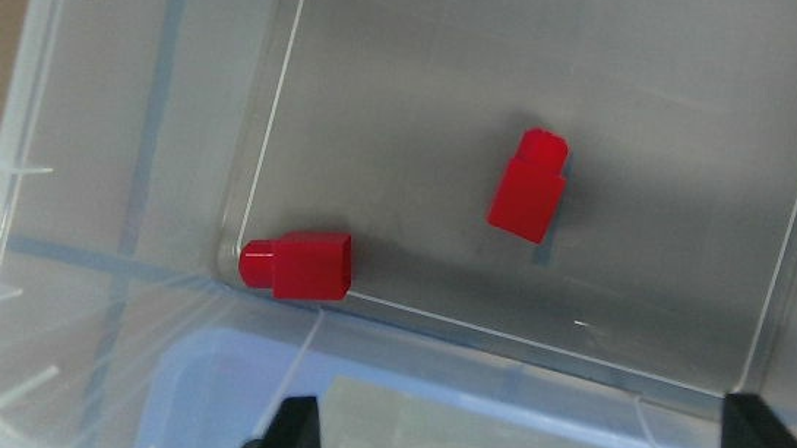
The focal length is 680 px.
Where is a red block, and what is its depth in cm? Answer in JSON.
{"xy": [303, 265], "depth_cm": 35.4}
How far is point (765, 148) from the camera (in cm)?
38.7
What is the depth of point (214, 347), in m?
0.322
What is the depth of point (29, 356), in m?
0.246
